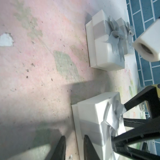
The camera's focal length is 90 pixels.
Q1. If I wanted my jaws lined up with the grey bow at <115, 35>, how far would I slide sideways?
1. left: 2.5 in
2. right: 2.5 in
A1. 2. right: 2.5 in

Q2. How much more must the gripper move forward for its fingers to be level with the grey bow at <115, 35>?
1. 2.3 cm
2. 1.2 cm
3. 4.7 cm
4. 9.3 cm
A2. 4. 9.3 cm

